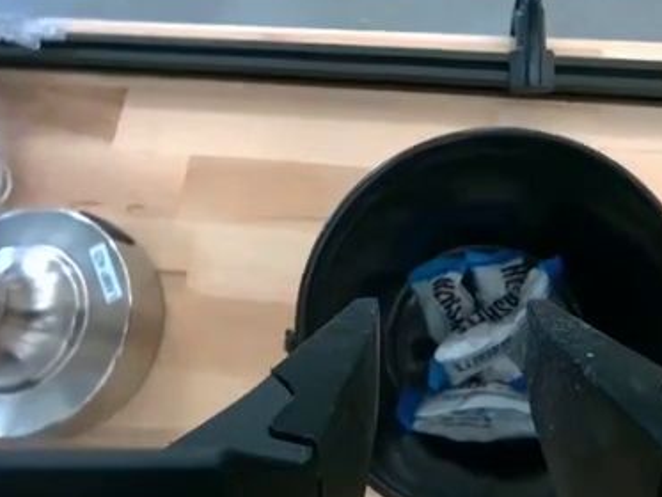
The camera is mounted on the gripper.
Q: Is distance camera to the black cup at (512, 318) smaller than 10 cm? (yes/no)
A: No.
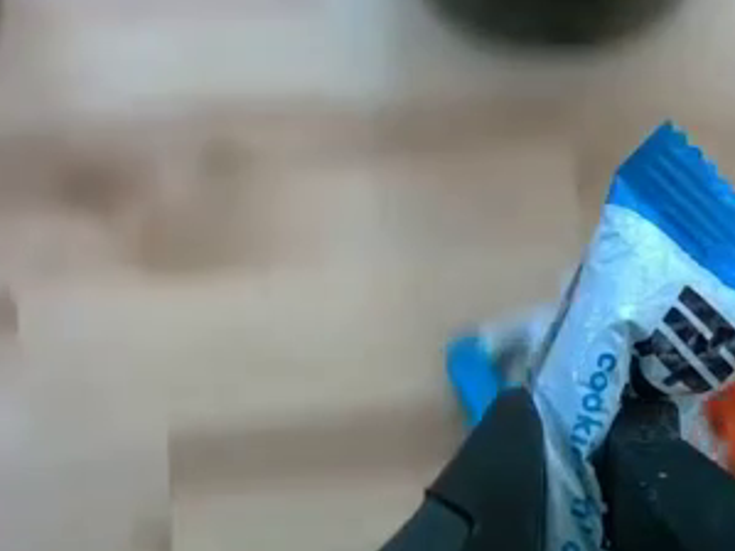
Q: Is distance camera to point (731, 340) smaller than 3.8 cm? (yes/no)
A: No.
